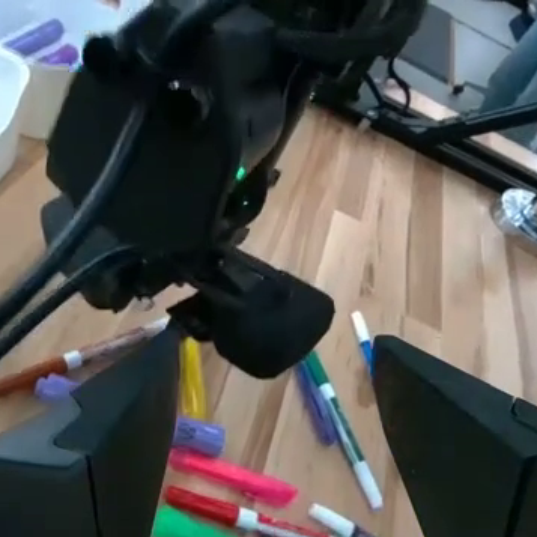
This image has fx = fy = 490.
Report the horizontal and vertical correction that brings the gripper in line with the yellow marker at (193, 378). Left 4.4 centimetres / down 12.9 centimetres
Would the hand remain short of the pink marker at (262, 488) following a 10 centimetres forward move along its axis? Return a boolean. True
What forward advance puts the fingertips level with the yellow marker at (193, 378)? 19.9 centimetres
How far must the jaws travel forward to reach the level of the red marker at (232, 516)? 12.8 centimetres
Lining up with the red marker at (232, 516) — what's the left/right and up/down move for the gripper? Left 1.6 centimetres / down 18.1 centimetres
